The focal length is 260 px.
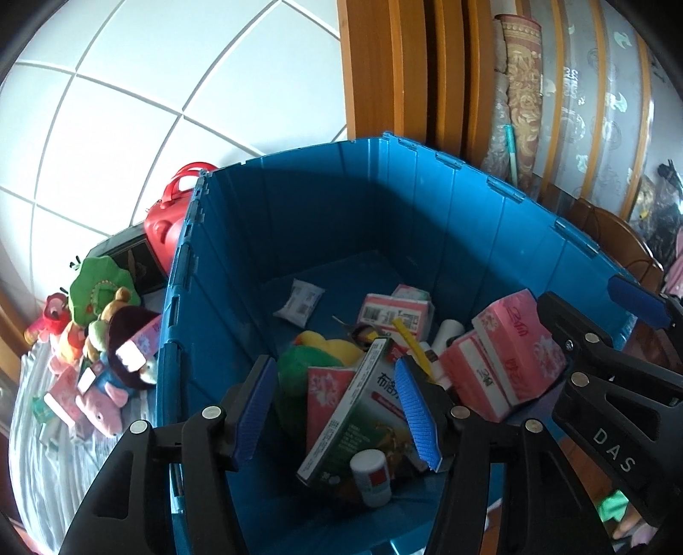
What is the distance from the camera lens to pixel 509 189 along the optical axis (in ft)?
0.884

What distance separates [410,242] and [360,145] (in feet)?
0.780

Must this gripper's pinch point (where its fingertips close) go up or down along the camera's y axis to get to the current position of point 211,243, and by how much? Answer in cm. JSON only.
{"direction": "up", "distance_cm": 9.2}

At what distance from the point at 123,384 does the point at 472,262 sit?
679 mm

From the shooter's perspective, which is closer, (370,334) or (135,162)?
(370,334)

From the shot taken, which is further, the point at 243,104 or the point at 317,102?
the point at 317,102

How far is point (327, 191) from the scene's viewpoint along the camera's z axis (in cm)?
54.4

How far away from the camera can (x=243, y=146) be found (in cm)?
61.4

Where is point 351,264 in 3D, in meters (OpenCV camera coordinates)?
(0.035, -0.068, 0.647)

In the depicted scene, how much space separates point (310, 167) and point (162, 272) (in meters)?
0.493

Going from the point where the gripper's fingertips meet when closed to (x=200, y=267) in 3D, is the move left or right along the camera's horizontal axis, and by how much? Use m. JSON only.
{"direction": "left", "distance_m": 0.127}

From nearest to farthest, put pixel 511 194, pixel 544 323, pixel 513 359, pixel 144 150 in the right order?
pixel 544 323
pixel 513 359
pixel 511 194
pixel 144 150

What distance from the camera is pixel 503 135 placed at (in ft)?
2.237

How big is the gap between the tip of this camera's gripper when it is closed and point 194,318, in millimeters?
115

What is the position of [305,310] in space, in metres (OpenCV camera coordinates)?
(-0.063, 0.039, 0.533)

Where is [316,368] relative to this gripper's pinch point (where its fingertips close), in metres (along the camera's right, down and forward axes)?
(-0.019, 0.037, 0.108)

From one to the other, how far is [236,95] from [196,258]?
1.894 feet

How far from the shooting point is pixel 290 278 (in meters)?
0.619

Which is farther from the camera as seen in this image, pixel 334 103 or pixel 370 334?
pixel 334 103

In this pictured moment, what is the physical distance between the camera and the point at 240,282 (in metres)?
0.384

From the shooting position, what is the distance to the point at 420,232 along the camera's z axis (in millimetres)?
484

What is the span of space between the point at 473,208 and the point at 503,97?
735 millimetres

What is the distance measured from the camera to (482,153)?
0.712m

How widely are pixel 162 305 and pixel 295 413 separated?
0.557 meters

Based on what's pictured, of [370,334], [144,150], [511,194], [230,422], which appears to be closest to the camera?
[230,422]

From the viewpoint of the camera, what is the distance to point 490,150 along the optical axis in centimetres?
71.6

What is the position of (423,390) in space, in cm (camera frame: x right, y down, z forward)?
(3.2, 3.7, 9.0)
